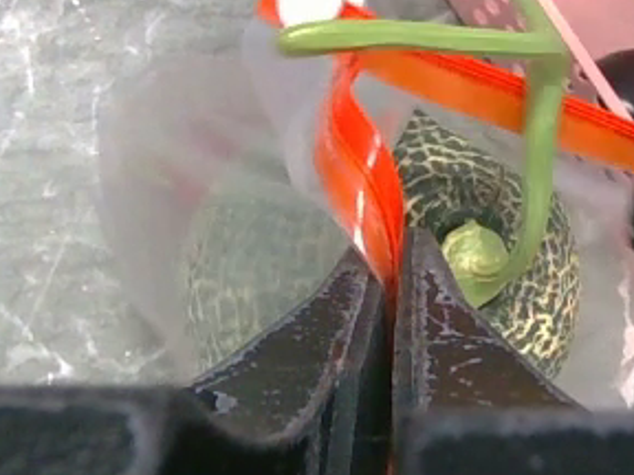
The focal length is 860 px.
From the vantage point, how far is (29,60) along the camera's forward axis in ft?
1.187

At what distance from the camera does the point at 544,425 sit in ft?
0.131

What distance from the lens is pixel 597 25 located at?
406 mm

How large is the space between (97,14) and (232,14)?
55mm

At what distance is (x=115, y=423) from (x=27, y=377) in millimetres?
327

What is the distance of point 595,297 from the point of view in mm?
393

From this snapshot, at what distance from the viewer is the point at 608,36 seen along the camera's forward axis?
0.406 meters

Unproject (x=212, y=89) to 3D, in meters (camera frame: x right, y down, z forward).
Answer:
(-0.044, -0.064, 0.373)

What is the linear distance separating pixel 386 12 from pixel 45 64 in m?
0.148

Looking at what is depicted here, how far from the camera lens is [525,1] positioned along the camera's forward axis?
1.025 ft

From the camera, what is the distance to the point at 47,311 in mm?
355

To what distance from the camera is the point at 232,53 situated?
1.232 feet

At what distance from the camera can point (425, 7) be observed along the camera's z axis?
0.393 metres

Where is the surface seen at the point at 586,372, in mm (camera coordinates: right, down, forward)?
(123, 62, 389)

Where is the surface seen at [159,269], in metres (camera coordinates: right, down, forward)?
(-0.062, 0.012, 0.363)
